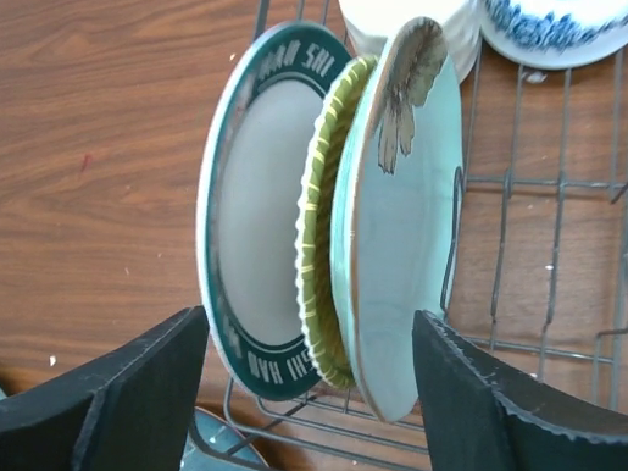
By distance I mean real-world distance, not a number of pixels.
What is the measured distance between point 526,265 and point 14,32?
59.5 cm

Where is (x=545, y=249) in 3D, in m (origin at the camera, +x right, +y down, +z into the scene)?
(0.159, 0.010, 0.319)

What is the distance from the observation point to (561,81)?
0.34 metres

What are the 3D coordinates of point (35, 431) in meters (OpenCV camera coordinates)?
(-0.037, 0.026, 0.064)

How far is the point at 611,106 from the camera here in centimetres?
32.3

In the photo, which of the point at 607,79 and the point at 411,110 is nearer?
the point at 411,110

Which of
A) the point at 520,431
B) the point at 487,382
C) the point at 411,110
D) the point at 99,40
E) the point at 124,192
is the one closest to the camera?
the point at 520,431

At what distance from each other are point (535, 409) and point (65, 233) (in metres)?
0.48

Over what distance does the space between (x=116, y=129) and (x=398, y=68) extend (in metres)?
0.35

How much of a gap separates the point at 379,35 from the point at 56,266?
36.9 cm

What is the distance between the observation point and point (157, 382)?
10.7 centimetres

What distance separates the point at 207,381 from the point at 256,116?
0.795 ft

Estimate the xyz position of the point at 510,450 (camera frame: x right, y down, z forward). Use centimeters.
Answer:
(2.9, 3.2, 6.8)

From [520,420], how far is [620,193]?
303 millimetres

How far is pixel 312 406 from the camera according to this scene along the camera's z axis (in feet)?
1.15

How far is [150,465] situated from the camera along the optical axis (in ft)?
0.34

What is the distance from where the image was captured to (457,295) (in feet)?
1.09

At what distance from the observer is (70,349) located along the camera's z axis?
436 mm

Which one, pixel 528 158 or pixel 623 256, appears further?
pixel 528 158

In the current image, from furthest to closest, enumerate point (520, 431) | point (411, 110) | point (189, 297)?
point (189, 297) > point (411, 110) > point (520, 431)

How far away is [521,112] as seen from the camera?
0.34 meters

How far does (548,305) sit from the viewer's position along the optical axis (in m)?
0.31

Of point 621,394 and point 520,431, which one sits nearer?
point 520,431
